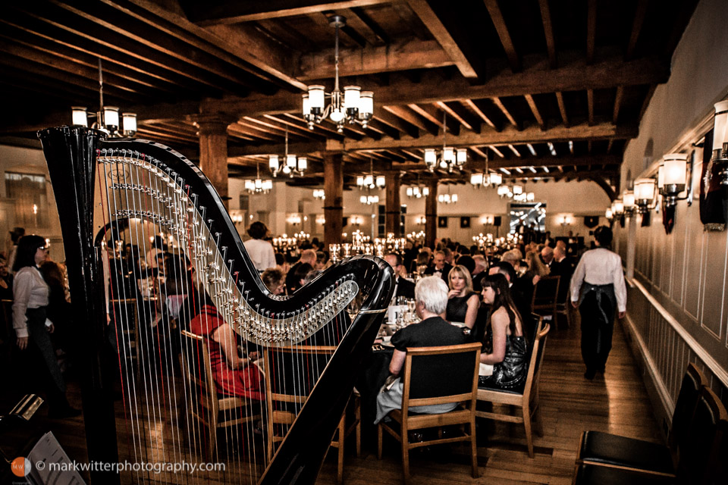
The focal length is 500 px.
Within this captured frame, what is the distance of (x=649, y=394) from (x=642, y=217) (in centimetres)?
287

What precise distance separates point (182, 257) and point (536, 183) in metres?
19.8

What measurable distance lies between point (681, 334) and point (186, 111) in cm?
584

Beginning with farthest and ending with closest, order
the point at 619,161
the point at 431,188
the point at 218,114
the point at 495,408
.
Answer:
the point at 431,188 → the point at 619,161 → the point at 218,114 → the point at 495,408

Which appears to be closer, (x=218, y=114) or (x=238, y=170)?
(x=218, y=114)

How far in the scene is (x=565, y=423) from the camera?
12.9 feet

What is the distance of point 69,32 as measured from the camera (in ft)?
14.0

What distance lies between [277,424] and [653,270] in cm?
441

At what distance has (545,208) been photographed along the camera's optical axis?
19.9m

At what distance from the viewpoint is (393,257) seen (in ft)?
20.6

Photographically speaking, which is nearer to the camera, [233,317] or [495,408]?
[233,317]

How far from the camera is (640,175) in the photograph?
22.6 ft

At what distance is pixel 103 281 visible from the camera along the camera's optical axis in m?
1.20

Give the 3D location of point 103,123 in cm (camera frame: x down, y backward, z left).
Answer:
(-118, -493, 258)

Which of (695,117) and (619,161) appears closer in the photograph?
(695,117)

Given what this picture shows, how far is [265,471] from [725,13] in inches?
124

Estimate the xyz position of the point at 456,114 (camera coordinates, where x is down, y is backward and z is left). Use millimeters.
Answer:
(-1929, -7504, -1391)

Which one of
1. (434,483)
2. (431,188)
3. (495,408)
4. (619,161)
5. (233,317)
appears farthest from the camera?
(431,188)

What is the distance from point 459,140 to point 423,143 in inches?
26.8

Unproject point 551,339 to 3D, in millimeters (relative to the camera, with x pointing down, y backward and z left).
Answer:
(1327, -6770, -2557)

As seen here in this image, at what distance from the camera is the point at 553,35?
4.13 metres

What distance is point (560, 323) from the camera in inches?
311

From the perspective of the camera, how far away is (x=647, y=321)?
212 inches
